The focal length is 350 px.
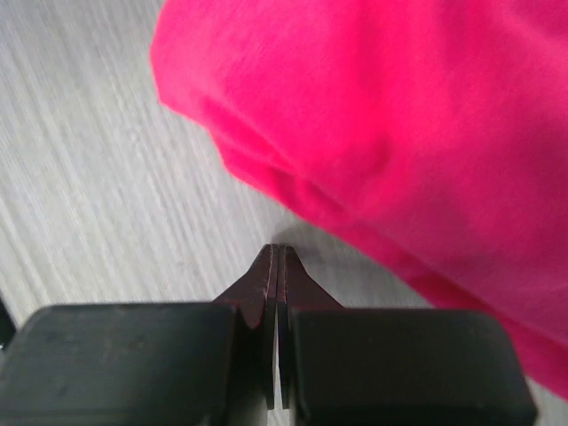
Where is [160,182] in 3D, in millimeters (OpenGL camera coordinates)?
(-57, 14, -157)

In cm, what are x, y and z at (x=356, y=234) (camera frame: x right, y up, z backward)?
(2.2, -0.7, -10.9)

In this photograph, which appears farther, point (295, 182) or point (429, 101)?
point (295, 182)

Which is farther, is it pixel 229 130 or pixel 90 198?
pixel 90 198

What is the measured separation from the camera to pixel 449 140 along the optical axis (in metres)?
0.081

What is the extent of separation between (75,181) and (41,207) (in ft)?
0.090

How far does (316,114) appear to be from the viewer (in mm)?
92

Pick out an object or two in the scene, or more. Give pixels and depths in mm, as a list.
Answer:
- crumpled pinkish-red t-shirt [399, 116]: 85 mm

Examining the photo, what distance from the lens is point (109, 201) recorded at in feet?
0.541

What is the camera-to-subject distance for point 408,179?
8.8cm

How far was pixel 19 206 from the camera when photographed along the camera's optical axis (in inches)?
6.95

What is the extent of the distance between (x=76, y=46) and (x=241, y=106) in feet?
0.337

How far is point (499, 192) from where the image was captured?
3.18 inches

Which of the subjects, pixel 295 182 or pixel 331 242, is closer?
pixel 295 182

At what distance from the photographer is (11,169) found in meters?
0.171

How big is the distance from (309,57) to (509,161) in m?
0.054

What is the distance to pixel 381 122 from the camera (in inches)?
3.46
